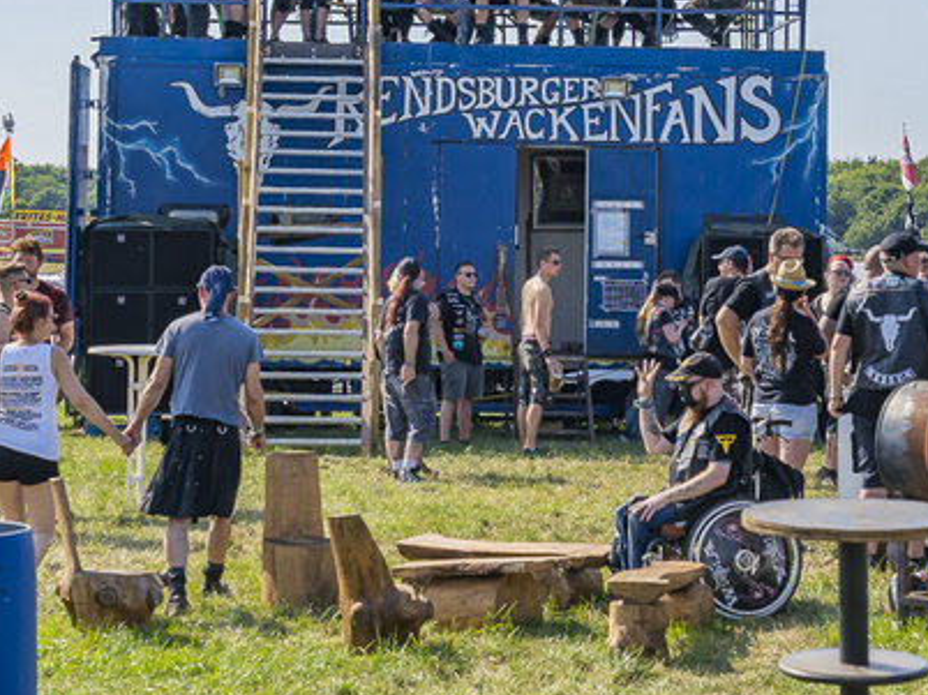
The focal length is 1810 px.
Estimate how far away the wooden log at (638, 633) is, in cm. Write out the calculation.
Edge pixels: (607, 625), (669, 625)
True size ~ 26.6 cm
Size in the image = 669 - 607 = 62 px
Depth = focal length * true size / size in the image = 1810 * 26.6 / 62 = 776.5 cm
